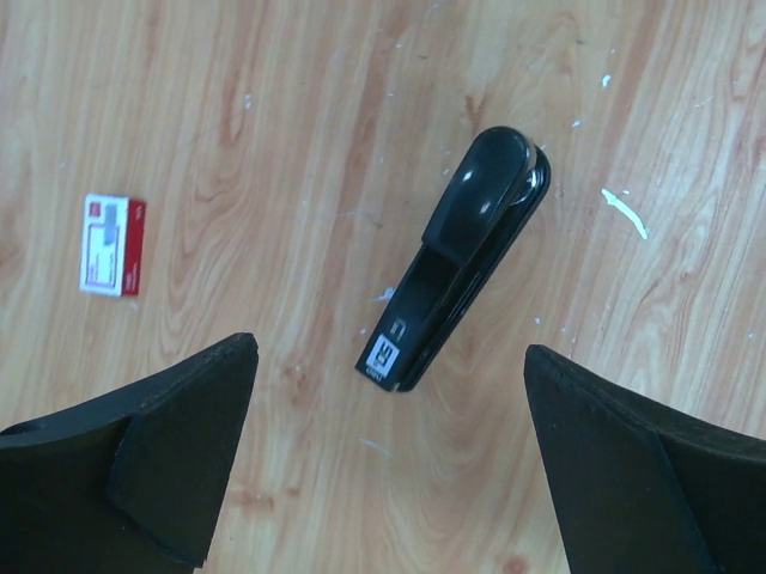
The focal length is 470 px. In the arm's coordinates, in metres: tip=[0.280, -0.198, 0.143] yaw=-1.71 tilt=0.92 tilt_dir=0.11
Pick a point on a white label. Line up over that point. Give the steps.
White label: at (384, 353)
Spot straight below the gripper: (457, 326)
Offset right in the image ≈ -0.032 m
Offset up in the image ≈ -0.013 m
Image right, in the arm's axes = (cos(yaw), sin(yaw)) = (cos(-1.71), sin(-1.71)) = (-0.139, -0.990)
Image up, in the arm's axes = (-sin(yaw), cos(yaw)) = (0.990, -0.139)
Move = offset right · image right + offset up · image up = -0.032 · (-0.139, -0.990) + (-0.013) · (0.990, -0.139) = (-0.008, 0.033) m
Goal = tip + move = (0.280, -0.198) + (-0.008, 0.033) = (0.272, -0.165) m
Distance to move = √((-0.008)² + 0.033²) = 0.034 m
Lined up to begin with (within 0.02 m)? 0.034 ≥ 0.02, so no
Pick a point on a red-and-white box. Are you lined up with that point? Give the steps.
Red-and-white box: at (113, 227)
Spot straight below the gripper: (457, 326)
Offset right in the image ≈ -0.237 m
Offset up in the image ≈ 0.060 m
Image right, in the arm's axes = (cos(yaw), sin(yaw)) = (cos(-1.71), sin(-1.71)) = (-0.139, -0.990)
Image up, in the arm's axes = (-sin(yaw), cos(yaw)) = (0.990, -0.139)
Move = offset right · image right + offset up · image up = -0.237 · (-0.139, -0.990) + 0.060 · (0.990, -0.139) = (0.092, 0.226) m
Goal = tip + move = (0.280, -0.198) + (0.092, 0.226) = (0.372, 0.028) m
Distance to move = √(0.092² + 0.226²) = 0.244 m
Lined up (within 0.02 m)? 0.244 ≥ 0.02, so no
